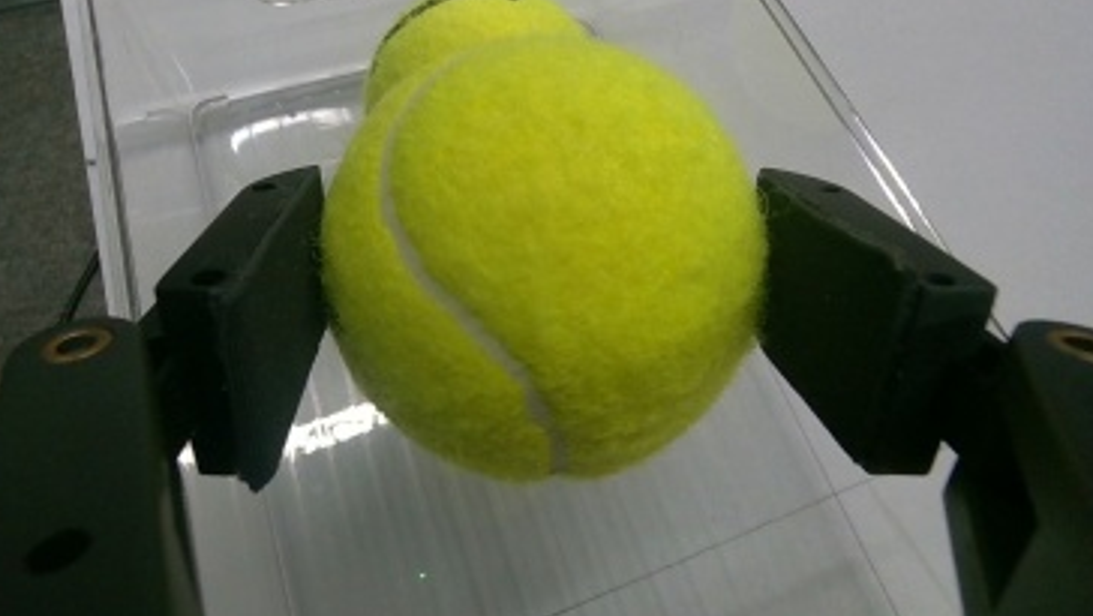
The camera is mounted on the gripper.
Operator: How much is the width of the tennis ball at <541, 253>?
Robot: 65 mm.
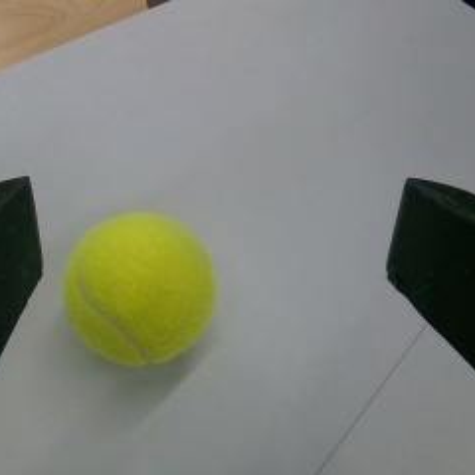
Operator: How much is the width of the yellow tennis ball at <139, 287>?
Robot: 62 mm.
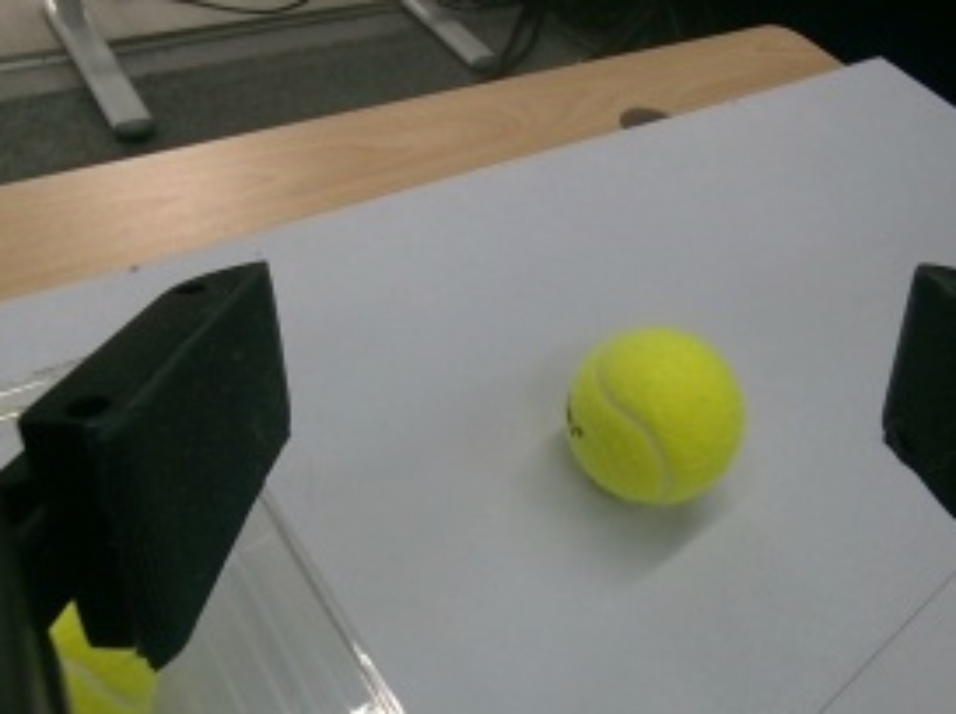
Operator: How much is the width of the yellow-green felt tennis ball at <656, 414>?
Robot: 64 mm.
